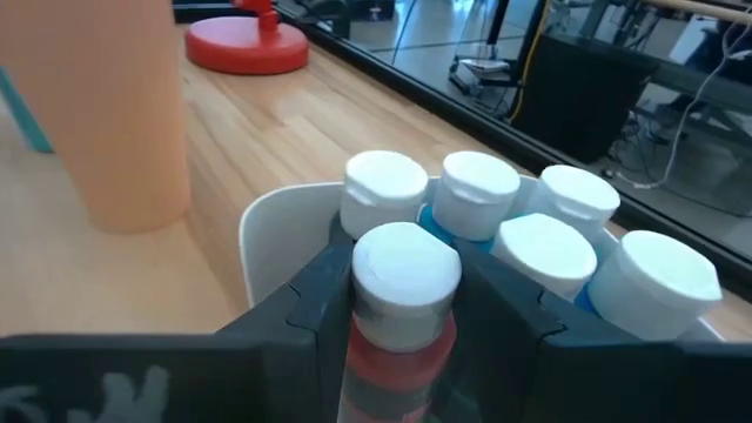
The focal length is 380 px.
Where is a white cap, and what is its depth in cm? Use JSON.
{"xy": [404, 269], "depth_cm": 9.1}
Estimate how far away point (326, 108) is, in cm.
39.0
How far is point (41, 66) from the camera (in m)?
0.157
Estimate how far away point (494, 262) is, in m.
0.087
